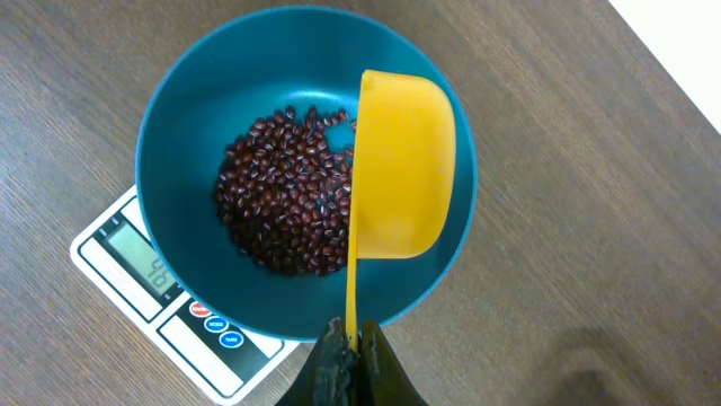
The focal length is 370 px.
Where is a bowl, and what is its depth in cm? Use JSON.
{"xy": [288, 55], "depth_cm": 21.3}
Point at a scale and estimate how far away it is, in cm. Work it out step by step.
Location: (227, 356)
Edges: (95, 219), (261, 378)
Span in pixels = √((261 - 95)² + (378 - 219)²) = 230 px
Actual span ≈ 15.3 cm
Depth = focal length · actual span / span in pixels = 370 · 15.3 / 230 = 24.6 cm
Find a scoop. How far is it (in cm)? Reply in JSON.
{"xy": [403, 158], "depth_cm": 10.6}
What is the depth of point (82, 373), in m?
0.245
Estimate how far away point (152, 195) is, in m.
0.173
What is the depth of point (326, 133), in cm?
24.7
